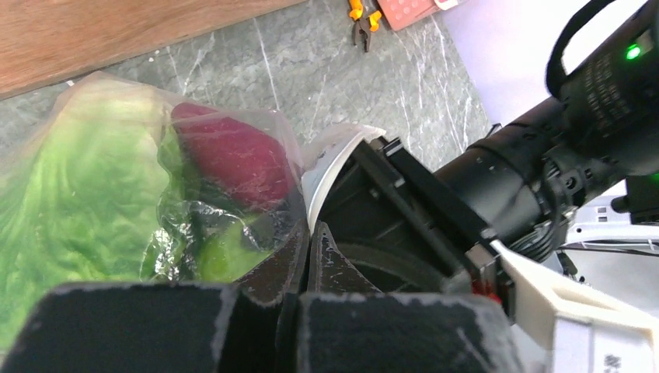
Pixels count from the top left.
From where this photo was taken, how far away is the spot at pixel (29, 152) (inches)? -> The camera sees the spot at pixel (29, 152) at a depth of 9.9 in.
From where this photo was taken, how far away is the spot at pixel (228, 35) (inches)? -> The camera sees the spot at pixel (228, 35) at a depth of 14.4 in.
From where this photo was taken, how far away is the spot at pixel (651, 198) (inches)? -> The camera sees the spot at pixel (651, 198) at a depth of 6.7 in.
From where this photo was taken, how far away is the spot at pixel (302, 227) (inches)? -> The camera sees the spot at pixel (302, 227) at a depth of 5.2 in.
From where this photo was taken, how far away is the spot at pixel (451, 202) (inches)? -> The camera sees the spot at pixel (451, 202) at a depth of 5.7 in.
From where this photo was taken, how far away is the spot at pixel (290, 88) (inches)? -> The camera sees the spot at pixel (290, 88) at a depth of 16.0 in.
